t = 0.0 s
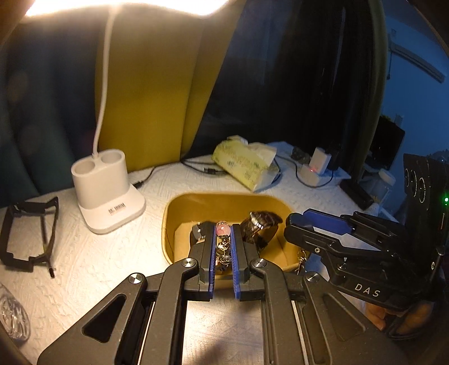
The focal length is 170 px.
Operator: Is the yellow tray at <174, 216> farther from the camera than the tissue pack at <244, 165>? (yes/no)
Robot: No.
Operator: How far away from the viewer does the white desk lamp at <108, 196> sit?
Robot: 217 mm, roughly.
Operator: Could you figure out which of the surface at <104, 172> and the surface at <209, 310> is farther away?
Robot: The surface at <104, 172>.
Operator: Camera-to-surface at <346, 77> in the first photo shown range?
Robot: Roughly 648 mm.
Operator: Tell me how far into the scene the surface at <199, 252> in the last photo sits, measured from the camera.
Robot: The camera is 89 mm from the surface at <199, 252> in the last photo.
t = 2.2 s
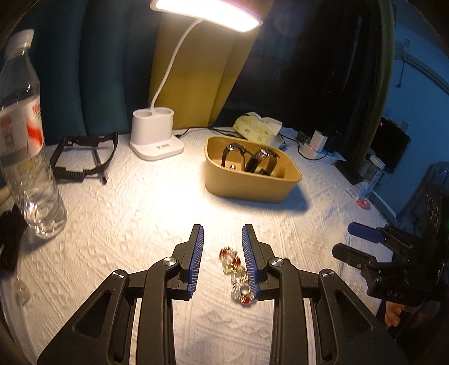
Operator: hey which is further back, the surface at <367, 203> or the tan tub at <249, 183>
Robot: The more distant is the surface at <367, 203>.
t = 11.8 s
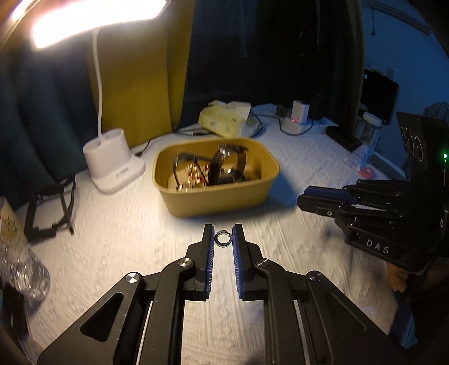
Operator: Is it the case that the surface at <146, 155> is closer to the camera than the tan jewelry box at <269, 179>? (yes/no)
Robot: No.
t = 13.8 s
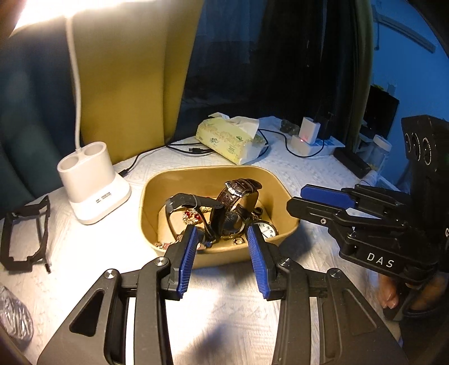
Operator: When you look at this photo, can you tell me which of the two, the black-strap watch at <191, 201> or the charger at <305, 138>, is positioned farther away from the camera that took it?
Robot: The charger, by depth.
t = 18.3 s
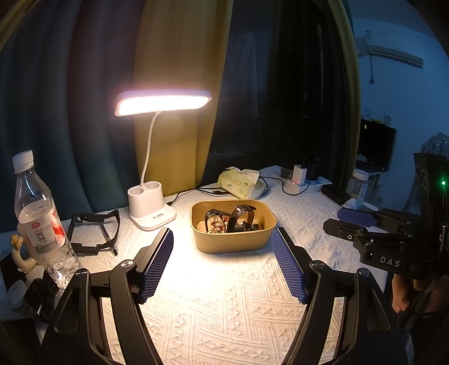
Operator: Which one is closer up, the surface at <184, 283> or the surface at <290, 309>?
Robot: The surface at <290, 309> is closest.
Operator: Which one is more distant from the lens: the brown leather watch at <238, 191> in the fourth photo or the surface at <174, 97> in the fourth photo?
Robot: The surface at <174, 97> in the fourth photo is further away.
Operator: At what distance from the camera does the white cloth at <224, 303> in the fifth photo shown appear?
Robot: Roughly 210 mm from the viewpoint.
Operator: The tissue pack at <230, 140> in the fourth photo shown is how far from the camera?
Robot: It's 302 mm away.
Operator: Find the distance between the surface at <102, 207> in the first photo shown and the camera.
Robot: The depth is 210 mm.
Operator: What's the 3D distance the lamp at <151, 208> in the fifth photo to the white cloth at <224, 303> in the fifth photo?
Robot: About 274 mm, straight-line.
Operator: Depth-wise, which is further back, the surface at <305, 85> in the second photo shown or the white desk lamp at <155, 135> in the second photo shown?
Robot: The surface at <305, 85> in the second photo shown is farther.
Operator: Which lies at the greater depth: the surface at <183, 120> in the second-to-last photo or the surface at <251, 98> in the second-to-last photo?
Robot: The surface at <251, 98> in the second-to-last photo, it's more distant.
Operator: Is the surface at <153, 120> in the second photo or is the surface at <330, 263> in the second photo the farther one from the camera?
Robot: The surface at <153, 120> in the second photo is farther.
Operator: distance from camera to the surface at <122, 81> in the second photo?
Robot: That's 274 mm.
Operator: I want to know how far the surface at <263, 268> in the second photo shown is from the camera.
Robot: It's roughly 74 mm from the lens.
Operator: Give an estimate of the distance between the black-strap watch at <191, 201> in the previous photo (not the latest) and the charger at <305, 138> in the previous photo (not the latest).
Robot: I'd say 366 mm.
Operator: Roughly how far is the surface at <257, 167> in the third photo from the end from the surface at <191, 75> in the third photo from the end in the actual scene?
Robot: They're about 325 mm apart.
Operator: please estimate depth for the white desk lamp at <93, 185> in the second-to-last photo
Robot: It's about 208 mm away.
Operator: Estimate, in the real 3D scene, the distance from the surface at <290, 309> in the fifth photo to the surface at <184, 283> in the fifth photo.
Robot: About 172 mm.
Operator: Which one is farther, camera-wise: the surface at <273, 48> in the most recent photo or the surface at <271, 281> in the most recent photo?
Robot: The surface at <273, 48> in the most recent photo sits farther back.
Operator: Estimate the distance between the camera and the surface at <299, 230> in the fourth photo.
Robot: 220 mm.
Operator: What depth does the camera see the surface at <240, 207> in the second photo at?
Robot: 261 mm from the camera.
